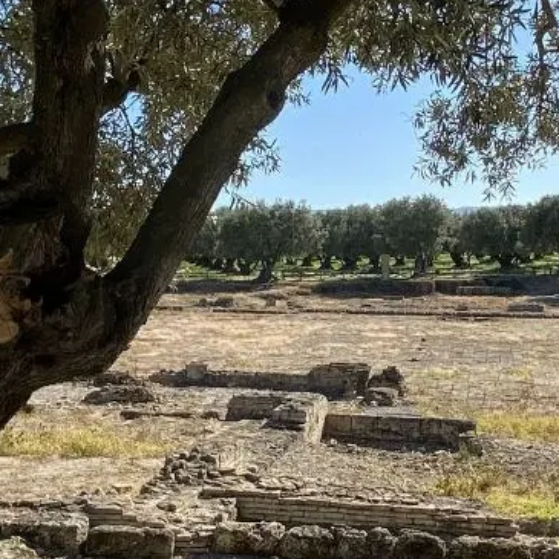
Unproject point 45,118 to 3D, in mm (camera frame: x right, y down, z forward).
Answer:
(-1052, -725, 4167)

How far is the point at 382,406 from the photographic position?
2087 cm

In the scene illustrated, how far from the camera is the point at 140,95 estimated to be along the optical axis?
7.24 meters

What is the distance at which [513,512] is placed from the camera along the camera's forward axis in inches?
458

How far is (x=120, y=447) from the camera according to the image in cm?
1531

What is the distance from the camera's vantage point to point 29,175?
13.7ft

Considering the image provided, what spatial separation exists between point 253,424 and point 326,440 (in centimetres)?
147

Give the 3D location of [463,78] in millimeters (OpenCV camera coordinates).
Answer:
(1003, -1094, 4893)

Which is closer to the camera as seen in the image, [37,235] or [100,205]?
[37,235]

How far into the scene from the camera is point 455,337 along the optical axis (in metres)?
39.1

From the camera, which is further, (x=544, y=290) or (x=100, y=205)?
(x=544, y=290)

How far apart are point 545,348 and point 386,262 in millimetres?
39547

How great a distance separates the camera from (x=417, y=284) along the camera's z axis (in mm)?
60563

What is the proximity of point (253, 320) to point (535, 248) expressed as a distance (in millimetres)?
37443

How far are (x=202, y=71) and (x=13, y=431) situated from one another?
37.2 feet

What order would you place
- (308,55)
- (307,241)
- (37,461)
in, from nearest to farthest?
(308,55)
(37,461)
(307,241)

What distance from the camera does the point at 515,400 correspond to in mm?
23012

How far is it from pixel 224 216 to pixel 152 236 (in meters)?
73.9

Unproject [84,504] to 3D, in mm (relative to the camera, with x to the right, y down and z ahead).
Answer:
(-2233, 2598, 10647)

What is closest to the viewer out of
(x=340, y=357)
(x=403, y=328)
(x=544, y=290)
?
(x=340, y=357)

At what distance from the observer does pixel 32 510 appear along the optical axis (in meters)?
10.7

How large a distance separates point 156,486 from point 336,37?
740cm

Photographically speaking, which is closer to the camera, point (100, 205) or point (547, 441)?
point (100, 205)
